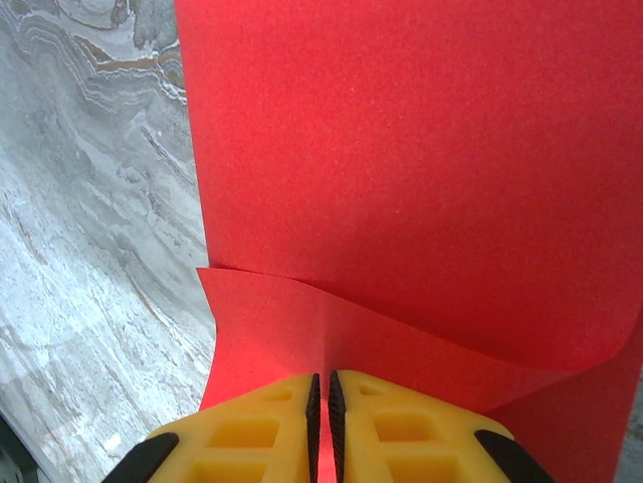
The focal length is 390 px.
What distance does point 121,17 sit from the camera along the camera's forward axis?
11.0 cm

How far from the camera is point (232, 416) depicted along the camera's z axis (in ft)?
0.23

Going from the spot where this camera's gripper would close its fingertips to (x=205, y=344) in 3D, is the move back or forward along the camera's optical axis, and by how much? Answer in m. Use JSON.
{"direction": "forward", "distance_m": 0.031}

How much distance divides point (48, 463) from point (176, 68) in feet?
1.00

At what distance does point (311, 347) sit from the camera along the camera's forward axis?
9.6 centimetres

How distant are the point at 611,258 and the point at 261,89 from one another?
7.1 centimetres

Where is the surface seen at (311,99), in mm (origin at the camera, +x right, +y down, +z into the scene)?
(-2, -28, 78)

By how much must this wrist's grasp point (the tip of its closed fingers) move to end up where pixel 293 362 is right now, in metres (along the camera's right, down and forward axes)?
(-0.009, -0.004, 0.007)

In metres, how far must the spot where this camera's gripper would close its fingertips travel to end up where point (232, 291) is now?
0.04

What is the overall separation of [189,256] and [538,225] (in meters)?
0.09

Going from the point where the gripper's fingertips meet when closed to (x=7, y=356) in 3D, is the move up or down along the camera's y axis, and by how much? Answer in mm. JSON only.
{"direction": "down", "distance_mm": 44}

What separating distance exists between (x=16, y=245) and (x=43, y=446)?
15.8 centimetres

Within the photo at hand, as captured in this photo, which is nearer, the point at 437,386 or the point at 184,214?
the point at 437,386

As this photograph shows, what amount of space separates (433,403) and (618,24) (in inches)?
2.55

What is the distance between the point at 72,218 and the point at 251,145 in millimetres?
110

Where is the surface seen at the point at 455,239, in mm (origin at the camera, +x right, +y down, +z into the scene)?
(23, 0, 69)

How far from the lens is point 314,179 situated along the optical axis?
0.08 metres

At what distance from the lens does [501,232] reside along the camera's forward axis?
65 mm

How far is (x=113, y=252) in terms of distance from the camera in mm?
145

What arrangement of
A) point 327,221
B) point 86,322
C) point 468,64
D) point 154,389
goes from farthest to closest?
point 86,322
point 154,389
point 327,221
point 468,64

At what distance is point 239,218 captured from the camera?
0.10 metres

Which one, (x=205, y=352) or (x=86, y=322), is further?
(x=86, y=322)

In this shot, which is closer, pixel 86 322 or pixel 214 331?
pixel 214 331

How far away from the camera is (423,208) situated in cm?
7.1

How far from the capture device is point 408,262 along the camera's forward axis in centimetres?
7.6

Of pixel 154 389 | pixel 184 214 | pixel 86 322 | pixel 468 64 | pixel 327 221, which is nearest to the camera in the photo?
pixel 468 64

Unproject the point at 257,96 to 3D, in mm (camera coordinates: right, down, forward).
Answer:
(-14, -32, 85)
